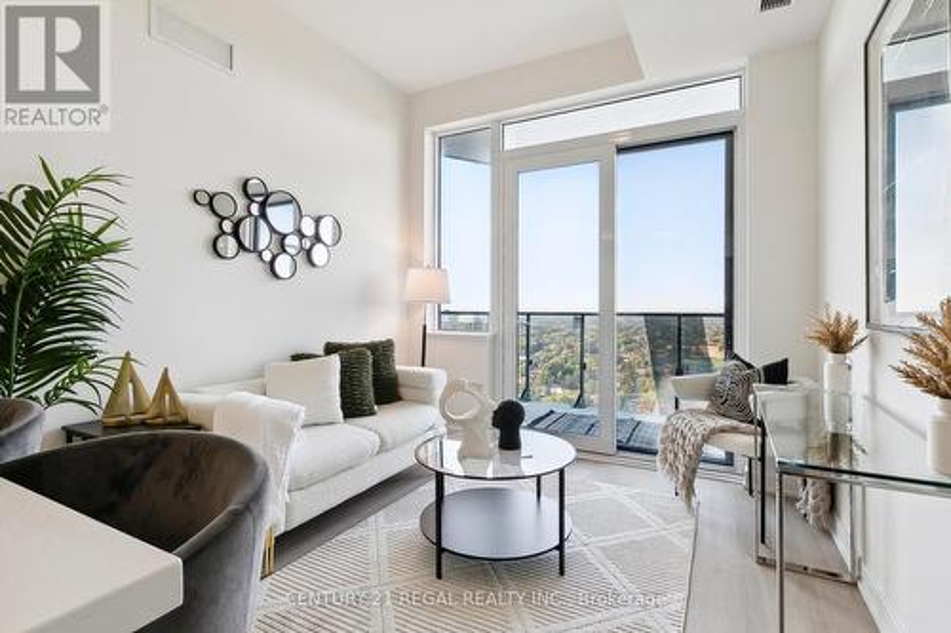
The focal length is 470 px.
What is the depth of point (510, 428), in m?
2.28
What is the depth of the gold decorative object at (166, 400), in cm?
211.1
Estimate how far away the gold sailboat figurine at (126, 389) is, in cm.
211.3
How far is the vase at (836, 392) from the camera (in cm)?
195.8
